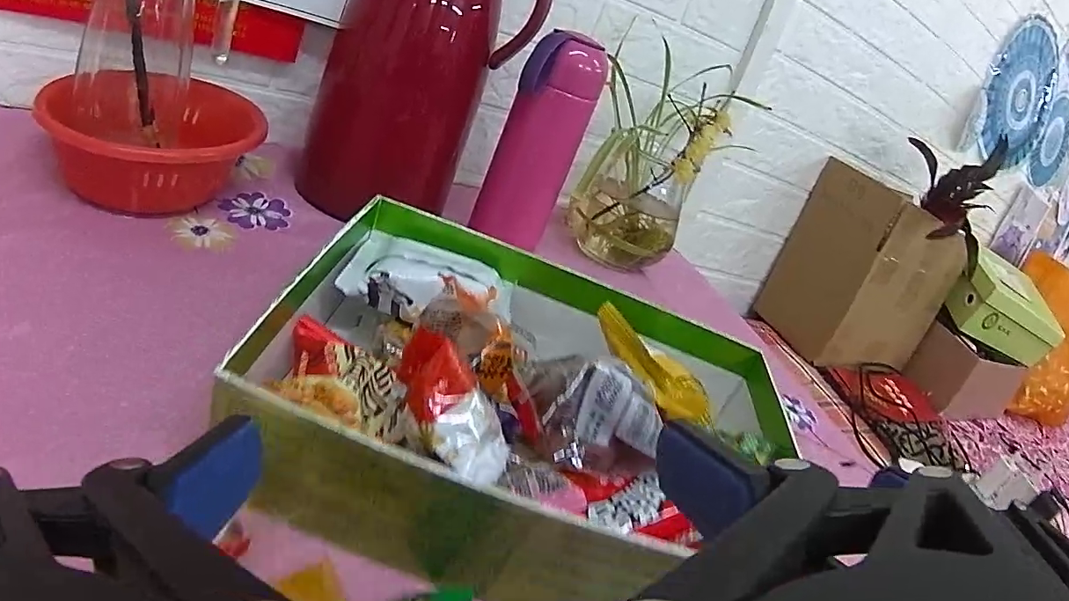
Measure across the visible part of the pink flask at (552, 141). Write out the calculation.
Real span: about 6.1 cm
Opposite edges: (505, 122), (578, 152)
Span in pixels = sqrt((578 - 505)^2 + (152 - 122)^2) = 79 px
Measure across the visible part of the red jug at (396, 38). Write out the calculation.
Real span: about 12.2 cm
Opposite edges: (345, 17), (486, 77)
Span in pixels = sqrt((486 - 345)^2 + (77 - 17)^2) = 153 px
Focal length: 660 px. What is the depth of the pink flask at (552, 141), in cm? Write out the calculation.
Depth = focal length * real span / span in pixels = 660 * 6.1 / 79 = 51.0 cm
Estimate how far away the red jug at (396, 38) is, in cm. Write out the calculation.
Depth = focal length * real span / span in pixels = 660 * 12.2 / 153 = 52.6 cm
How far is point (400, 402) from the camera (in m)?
0.266
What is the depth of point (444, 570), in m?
0.249
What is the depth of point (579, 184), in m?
0.640
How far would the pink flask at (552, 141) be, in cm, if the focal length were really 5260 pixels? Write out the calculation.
Depth = focal length * real span / span in pixels = 5260 * 6.1 / 79 = 406.2 cm
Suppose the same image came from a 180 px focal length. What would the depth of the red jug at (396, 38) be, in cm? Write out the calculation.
Depth = focal length * real span / span in pixels = 180 * 12.2 / 153 = 14.4 cm
